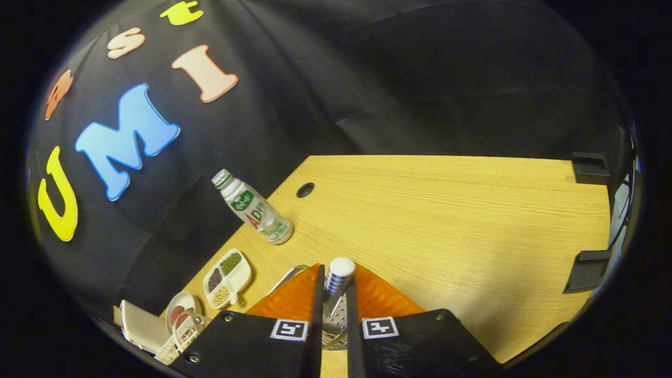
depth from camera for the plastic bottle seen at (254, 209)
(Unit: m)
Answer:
It's roughly 0.355 meters from the lens.
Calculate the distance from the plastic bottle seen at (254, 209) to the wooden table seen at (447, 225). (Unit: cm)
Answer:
Just about 31.8 centimeters.
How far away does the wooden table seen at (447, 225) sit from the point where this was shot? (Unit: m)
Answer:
0.266 meters.
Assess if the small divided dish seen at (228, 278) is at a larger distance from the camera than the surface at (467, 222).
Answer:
yes
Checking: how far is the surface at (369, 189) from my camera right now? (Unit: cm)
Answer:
43.4 centimeters from the camera.
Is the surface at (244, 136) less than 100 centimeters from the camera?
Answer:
yes
